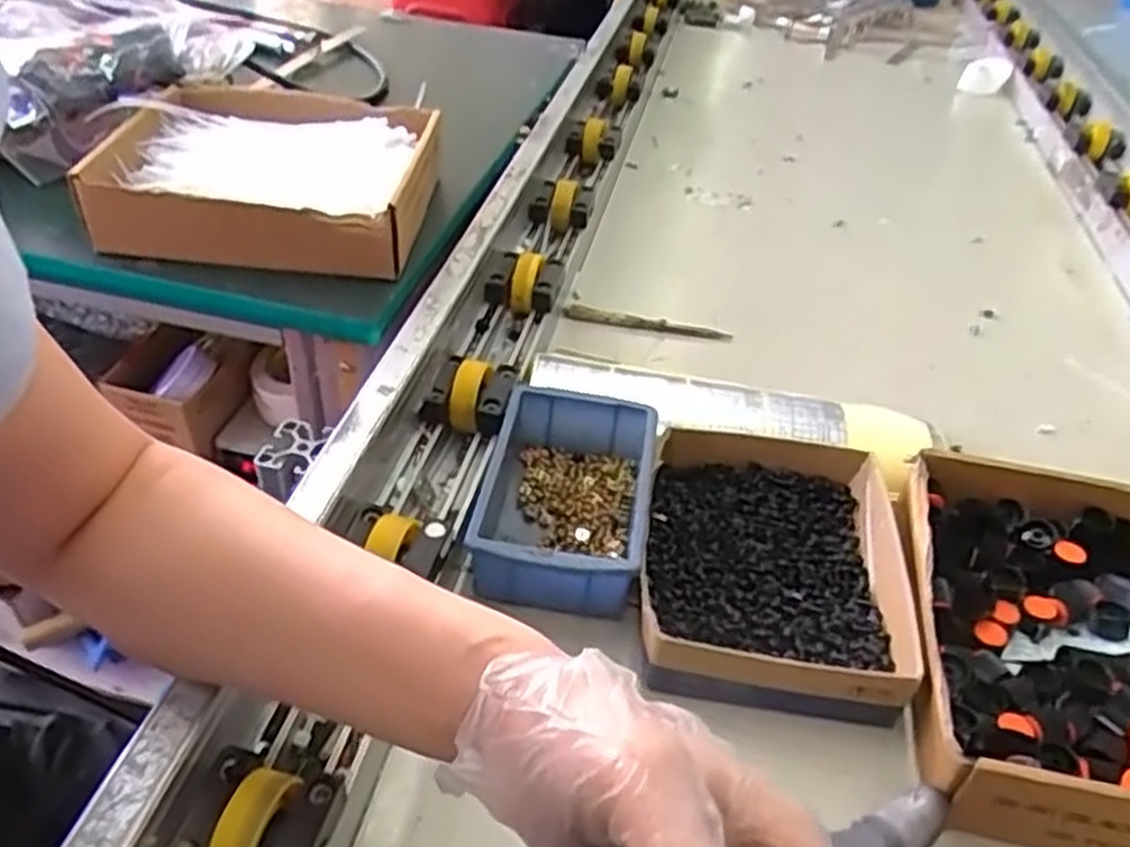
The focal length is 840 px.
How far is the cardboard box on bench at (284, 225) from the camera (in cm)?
61.4
